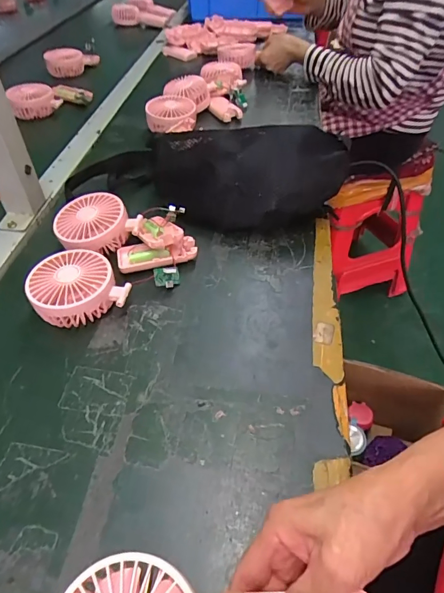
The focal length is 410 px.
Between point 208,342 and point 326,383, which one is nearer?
point 326,383

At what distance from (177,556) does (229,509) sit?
4.8cm

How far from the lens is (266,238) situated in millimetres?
519

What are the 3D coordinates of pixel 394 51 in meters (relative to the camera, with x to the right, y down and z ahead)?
(0.312, -0.442, 0.731)

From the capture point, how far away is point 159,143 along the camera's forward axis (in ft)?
1.886

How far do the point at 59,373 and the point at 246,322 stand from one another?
0.636 feet

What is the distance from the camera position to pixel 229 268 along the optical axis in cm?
48.2

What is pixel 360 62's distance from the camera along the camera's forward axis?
2.547ft

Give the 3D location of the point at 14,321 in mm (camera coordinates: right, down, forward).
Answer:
(-226, 27, 441)

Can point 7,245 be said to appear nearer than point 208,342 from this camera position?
No

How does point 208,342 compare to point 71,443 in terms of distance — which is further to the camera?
point 208,342

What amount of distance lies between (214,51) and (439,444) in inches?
38.89

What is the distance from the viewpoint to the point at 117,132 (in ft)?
2.385

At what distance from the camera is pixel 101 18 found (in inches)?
48.00

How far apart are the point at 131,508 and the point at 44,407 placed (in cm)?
12.6

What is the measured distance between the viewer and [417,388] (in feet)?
2.707

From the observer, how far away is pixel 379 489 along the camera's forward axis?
0.243 m

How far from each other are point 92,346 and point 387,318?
111.2cm

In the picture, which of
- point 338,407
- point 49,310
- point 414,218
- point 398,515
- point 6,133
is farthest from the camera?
point 414,218

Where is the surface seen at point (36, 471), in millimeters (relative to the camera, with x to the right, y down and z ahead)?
(-152, 143, 330)

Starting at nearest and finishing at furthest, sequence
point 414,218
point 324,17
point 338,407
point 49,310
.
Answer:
point 338,407
point 49,310
point 324,17
point 414,218

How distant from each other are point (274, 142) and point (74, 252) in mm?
267

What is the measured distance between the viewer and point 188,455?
1.101 feet
